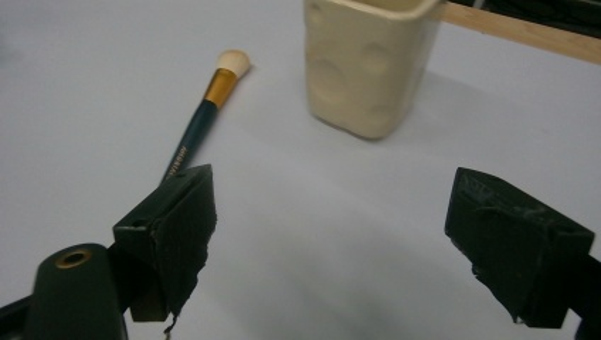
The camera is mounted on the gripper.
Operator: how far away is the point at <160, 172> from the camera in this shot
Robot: 9.7 inches
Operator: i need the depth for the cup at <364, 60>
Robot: 7.7 inches
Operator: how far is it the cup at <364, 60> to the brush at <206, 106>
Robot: 5.6 inches
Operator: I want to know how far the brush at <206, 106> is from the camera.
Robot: 10.5 inches
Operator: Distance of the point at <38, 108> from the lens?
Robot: 11.8 inches
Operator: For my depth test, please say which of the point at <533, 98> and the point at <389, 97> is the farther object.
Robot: the point at <533, 98>
